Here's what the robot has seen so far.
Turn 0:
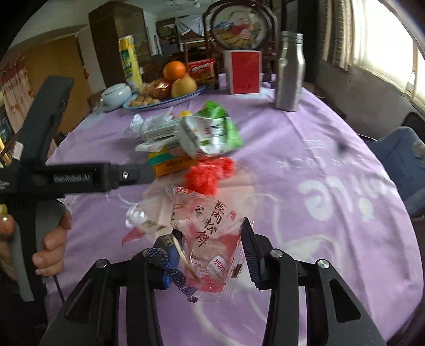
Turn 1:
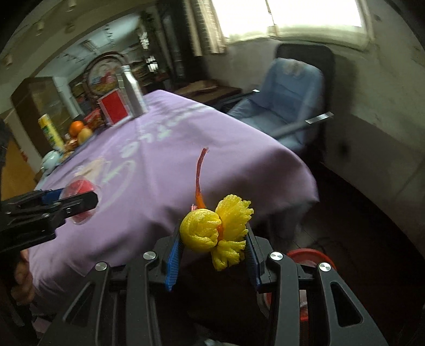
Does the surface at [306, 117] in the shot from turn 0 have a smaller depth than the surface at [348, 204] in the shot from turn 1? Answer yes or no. yes
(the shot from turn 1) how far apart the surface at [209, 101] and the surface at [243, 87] approx. 0.342 m
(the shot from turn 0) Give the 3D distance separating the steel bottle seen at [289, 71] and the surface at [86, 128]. approx. 0.663 m
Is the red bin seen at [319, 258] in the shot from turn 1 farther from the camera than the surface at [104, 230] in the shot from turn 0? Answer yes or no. yes
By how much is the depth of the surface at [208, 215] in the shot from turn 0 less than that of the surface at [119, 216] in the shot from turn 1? 0.080 m
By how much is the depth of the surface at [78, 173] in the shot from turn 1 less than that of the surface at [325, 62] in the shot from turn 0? 0.563 m
